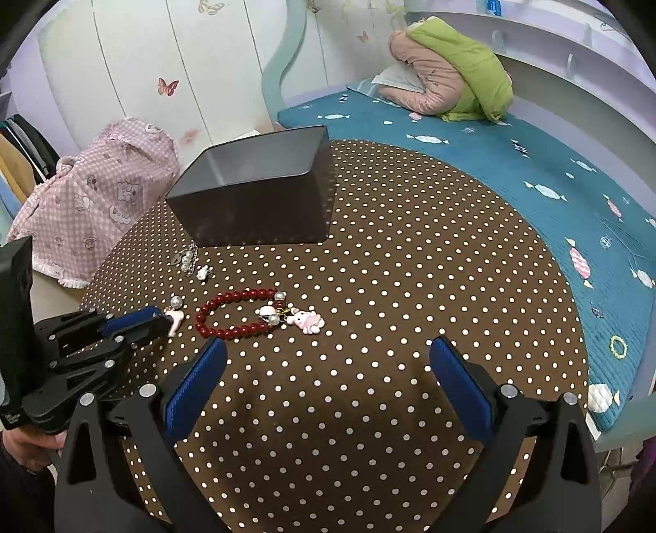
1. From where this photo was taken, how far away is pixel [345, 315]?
approx. 170 millimeters
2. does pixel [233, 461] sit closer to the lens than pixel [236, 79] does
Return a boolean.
true
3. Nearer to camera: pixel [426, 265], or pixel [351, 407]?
pixel [351, 407]
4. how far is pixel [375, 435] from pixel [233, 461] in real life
approx. 90 millimeters
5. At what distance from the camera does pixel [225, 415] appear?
approx. 136 millimeters
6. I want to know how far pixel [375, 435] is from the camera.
approx. 118 millimeters
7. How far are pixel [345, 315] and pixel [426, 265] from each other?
approx. 73 millimeters
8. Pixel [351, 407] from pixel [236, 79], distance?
approx. 1534 millimeters
